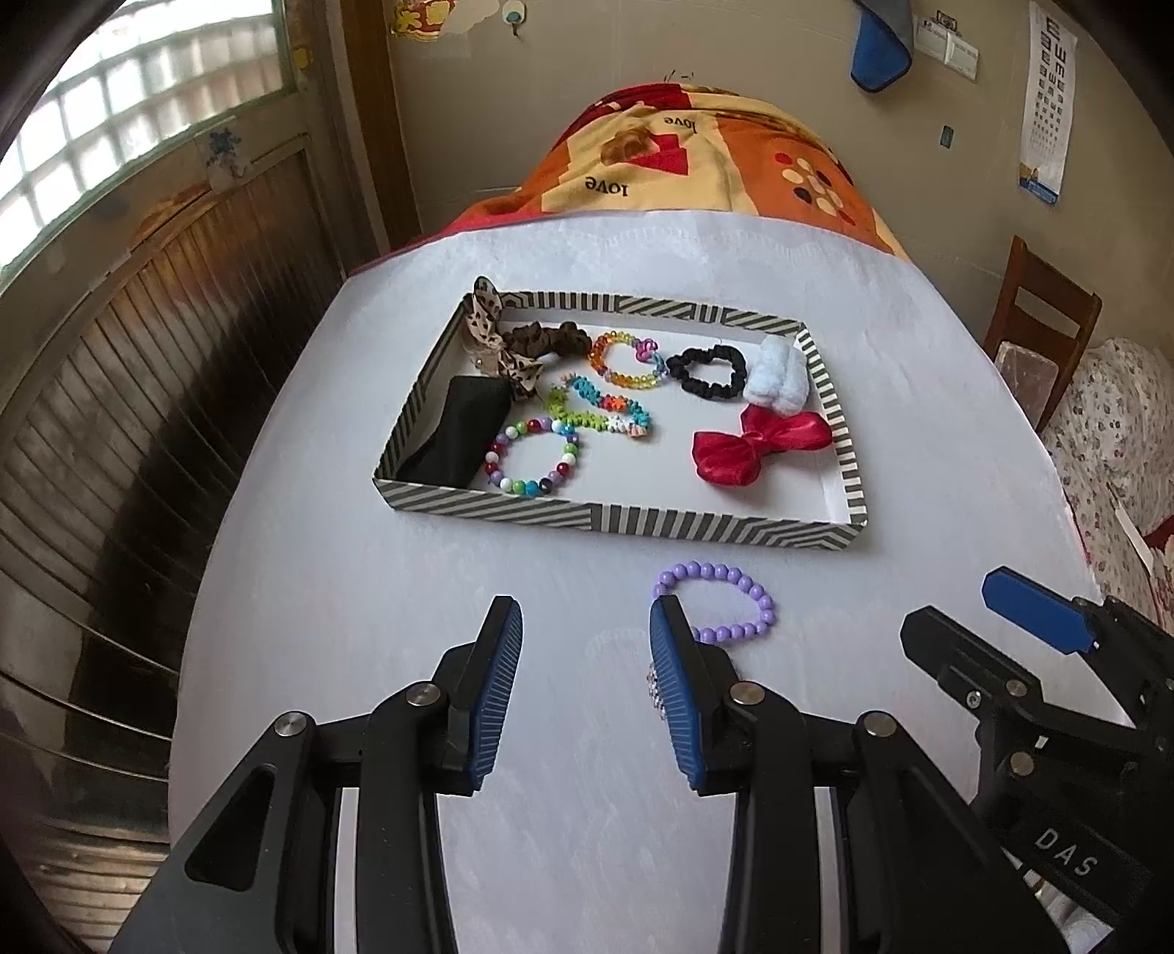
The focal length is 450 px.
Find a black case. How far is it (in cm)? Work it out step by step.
Position in the image: (459, 435)
Opposite edges: (439, 421), (489, 450)
Apparent size = sqrt((489 - 439)^2 + (450 - 421)^2) = 58 px
Real size ≈ 4.2 cm
Depth = focal length * real size / apparent size = 450 * 4.2 / 58 = 32.6 cm
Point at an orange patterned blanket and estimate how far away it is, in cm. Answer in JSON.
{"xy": [698, 169], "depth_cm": 45.8}
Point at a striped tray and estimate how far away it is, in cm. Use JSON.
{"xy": [610, 519], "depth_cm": 27.5}
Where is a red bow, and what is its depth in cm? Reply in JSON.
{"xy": [756, 445], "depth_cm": 30.7}
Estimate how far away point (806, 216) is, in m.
0.443
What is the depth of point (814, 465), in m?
0.325
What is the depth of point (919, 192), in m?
0.555
